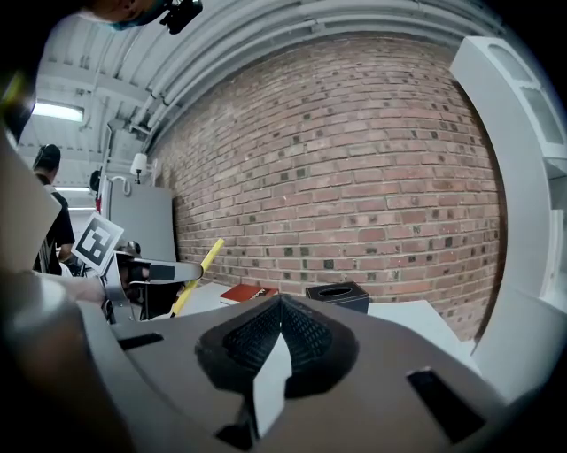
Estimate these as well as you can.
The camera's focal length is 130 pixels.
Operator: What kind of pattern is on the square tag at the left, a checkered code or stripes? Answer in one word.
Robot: Code
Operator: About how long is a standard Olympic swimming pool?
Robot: 50 metres
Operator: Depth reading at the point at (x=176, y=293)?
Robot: 17 cm.
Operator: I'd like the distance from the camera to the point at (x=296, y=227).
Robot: 58 cm.
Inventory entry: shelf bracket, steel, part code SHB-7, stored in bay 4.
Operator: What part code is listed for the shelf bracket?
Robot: SHB-7
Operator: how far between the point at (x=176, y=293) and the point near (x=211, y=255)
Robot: 9 cm.
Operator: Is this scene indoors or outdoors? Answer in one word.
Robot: Indoors
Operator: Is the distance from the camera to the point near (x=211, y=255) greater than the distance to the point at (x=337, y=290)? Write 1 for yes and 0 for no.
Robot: 0
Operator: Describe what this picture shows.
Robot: A wide-angle view from a robot or hand-held gripper shows its dark ridged fingers in front, with a brick wall, a white table, a yellow object and a person in the background.
